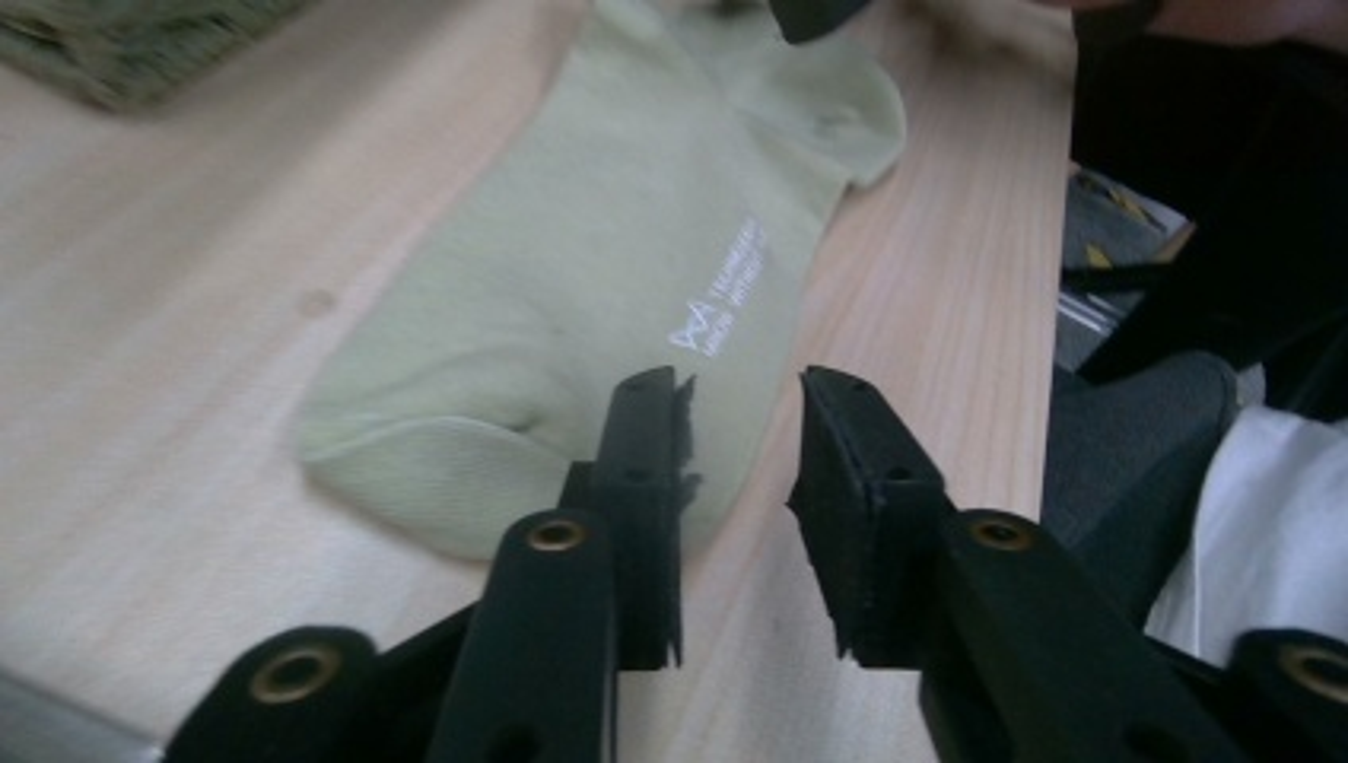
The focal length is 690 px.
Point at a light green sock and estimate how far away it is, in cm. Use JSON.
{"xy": [612, 265], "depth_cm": 14.9}
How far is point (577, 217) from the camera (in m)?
0.153
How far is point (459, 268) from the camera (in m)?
0.137
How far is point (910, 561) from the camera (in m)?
0.066
